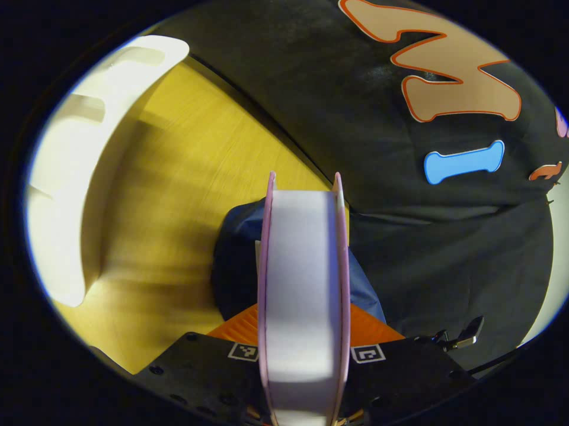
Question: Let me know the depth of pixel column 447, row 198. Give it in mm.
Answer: Approximately 460 millimeters.

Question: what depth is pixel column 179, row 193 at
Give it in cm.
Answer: Depth: 25.6 centimeters.

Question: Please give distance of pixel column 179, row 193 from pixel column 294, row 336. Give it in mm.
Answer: I get 268 millimeters.

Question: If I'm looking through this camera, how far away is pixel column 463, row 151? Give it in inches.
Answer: It's about 10.6 inches away.

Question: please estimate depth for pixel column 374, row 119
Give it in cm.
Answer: That's 28.6 centimeters.

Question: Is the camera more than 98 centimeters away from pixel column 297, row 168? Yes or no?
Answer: No

